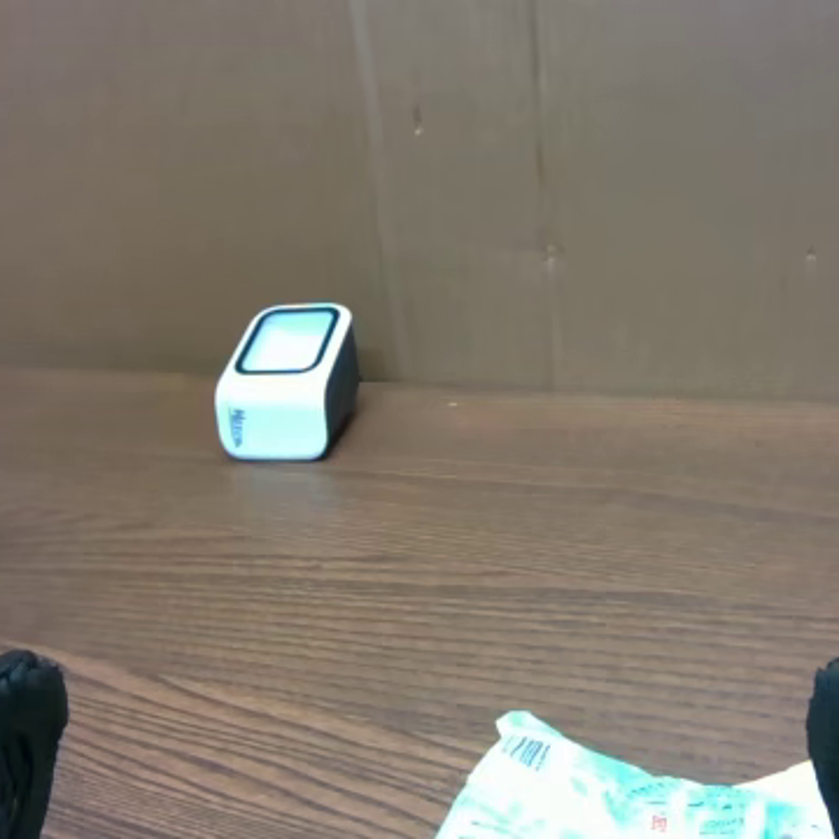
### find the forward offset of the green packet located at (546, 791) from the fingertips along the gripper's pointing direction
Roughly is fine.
12 cm

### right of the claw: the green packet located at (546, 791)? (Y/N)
Y

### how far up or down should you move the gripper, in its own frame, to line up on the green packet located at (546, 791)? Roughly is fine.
down by 16 cm

